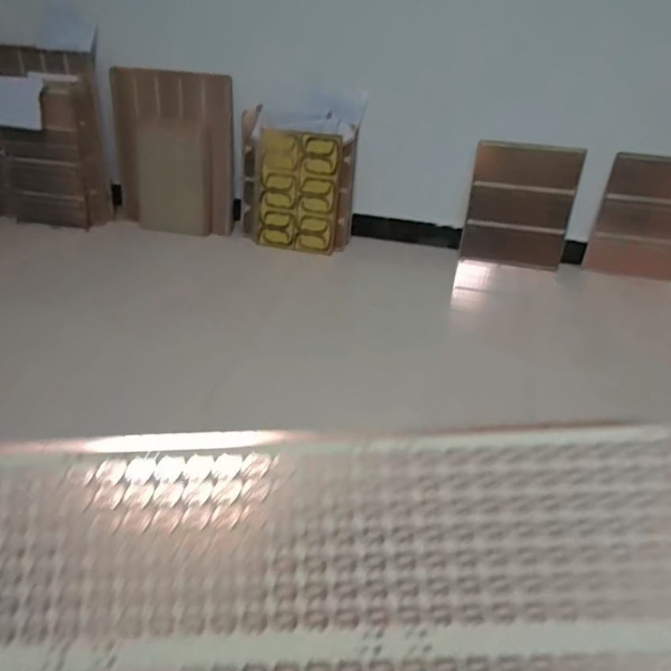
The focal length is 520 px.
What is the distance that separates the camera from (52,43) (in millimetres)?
1814

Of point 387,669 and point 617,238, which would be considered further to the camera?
point 617,238

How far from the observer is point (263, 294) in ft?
6.374

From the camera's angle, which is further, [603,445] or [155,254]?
[155,254]

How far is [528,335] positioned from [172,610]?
6.078 ft

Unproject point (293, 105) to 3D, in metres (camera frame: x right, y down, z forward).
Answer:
(-0.143, -0.792, 1.783)

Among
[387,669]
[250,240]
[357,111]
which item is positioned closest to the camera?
[387,669]

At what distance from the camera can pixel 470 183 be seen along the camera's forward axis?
1.815m

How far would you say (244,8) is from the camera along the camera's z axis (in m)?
1.691

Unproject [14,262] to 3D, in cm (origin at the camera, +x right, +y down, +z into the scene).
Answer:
(-131.8, -30.1, 212.6)

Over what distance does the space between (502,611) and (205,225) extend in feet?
6.322

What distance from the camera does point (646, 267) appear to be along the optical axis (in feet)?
5.848

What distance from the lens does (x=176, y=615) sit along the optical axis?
27.9 centimetres

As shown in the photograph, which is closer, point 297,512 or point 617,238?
point 297,512

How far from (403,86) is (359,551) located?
1.730 meters

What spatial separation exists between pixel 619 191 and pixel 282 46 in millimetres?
1211

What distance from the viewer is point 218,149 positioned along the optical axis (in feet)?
6.260

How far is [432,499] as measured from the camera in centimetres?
29.5

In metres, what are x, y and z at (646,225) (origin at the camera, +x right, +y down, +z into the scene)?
(1.037, -0.366, 1.728)

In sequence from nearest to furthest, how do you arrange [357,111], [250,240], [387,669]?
[387,669] → [357,111] → [250,240]

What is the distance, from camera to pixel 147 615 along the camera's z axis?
10.97 inches

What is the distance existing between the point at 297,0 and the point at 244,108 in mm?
377

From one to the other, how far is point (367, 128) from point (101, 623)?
5.772ft
